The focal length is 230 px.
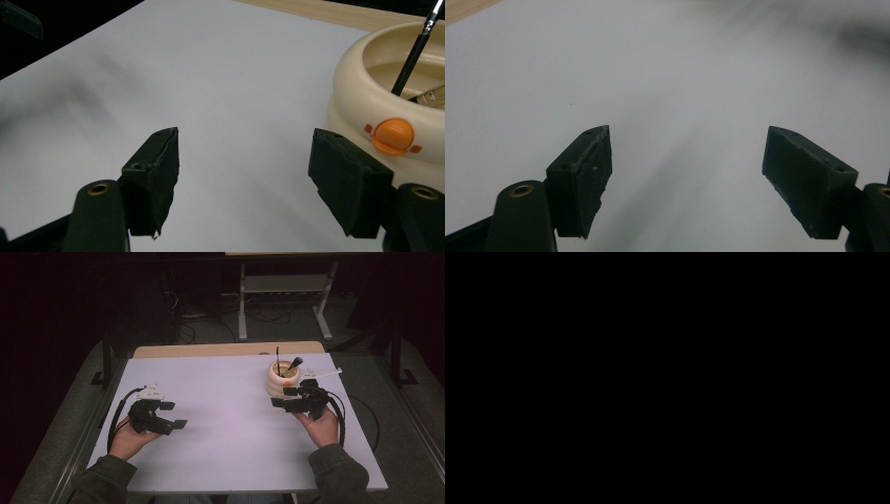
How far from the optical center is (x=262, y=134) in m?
0.238

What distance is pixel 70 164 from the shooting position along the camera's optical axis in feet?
0.899

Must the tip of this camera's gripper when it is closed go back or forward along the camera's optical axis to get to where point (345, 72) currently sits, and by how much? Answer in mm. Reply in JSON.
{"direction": "forward", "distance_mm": 27}

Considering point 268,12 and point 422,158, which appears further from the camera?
point 268,12

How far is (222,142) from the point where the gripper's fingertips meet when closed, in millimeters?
131

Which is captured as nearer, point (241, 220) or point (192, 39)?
point (241, 220)

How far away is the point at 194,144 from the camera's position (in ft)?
0.820

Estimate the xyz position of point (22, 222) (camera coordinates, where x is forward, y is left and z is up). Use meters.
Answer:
(0.237, 0.209, -0.102)

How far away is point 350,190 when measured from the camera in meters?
0.071

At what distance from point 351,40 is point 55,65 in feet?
1.702

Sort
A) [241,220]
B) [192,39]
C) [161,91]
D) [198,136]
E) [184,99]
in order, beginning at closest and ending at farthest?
1. [241,220]
2. [198,136]
3. [184,99]
4. [161,91]
5. [192,39]

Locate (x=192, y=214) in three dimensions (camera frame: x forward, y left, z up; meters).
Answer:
(0.202, 0.026, -0.079)

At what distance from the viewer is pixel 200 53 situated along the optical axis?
360mm

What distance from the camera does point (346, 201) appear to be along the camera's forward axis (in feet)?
0.239

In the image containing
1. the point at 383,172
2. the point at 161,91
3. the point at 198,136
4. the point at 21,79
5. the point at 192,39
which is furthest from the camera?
the point at 21,79

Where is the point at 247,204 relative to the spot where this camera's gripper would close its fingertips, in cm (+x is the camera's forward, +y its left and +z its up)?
(8.4, -1.3, -6.1)

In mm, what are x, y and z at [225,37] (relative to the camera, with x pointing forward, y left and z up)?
(373, -7, 145)

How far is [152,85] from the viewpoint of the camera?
33.5 centimetres

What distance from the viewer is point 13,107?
1.252ft

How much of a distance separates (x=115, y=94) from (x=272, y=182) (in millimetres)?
266

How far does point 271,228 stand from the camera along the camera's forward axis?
0.180m

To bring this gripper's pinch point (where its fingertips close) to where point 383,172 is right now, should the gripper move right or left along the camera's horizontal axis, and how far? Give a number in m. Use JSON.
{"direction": "right", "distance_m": 0.037}

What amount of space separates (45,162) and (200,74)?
0.754ft

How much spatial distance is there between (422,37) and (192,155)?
20.6 centimetres

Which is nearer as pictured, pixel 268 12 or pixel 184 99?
pixel 184 99

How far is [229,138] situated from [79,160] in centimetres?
18.6

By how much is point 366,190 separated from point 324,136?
0.028 meters
